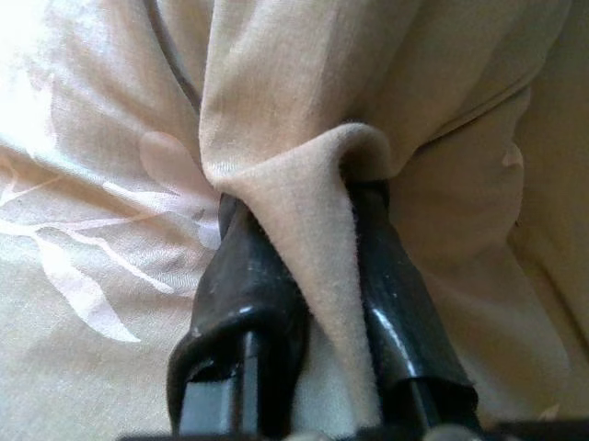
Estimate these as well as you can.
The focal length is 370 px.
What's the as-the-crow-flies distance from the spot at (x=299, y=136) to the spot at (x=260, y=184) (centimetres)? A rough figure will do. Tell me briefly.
The 3D distance between the spot at (x=299, y=136) and the spot at (x=260, y=184) comes to 1 cm.
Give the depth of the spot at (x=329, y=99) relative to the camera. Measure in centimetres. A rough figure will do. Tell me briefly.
The spot at (x=329, y=99) sits 6 cm from the camera.
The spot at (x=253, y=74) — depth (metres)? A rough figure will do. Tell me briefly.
The range from the camera to the spot at (x=253, y=74) is 0.06 m.
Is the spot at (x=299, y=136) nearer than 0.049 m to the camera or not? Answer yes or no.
No
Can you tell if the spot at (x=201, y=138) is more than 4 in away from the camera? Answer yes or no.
No
